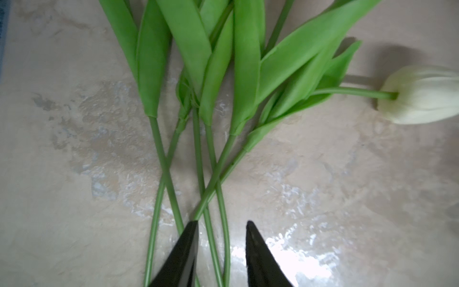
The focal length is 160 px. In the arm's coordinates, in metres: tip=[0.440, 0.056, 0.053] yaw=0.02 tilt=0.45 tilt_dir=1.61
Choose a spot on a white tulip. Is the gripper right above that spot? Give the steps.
White tulip: at (408, 109)
Where the gripper would land: (219, 206)
Error right in the picture ≈ 0.119 m
Error up in the picture ≈ 0.068 m
Picture right, in the arm's axes = (cos(yaw), sin(yaw)) = (cos(0.02), sin(0.02)) = (1.000, 0.020)
Picture up, in the arm's axes = (-sin(yaw), cos(yaw)) = (-0.020, 1.000)
Move = error right · picture right + error up · picture up = 0.119 · (1.000, 0.020) + 0.068 · (-0.020, 1.000) = (0.118, 0.070) m
New position = tip + move = (0.440, 0.056) + (0.118, 0.070) = (0.558, 0.126) m
Length of the move = √(0.118² + 0.070²) = 0.137 m
Lined up (within 0.02 m)? 0.137 ≥ 0.02, so no
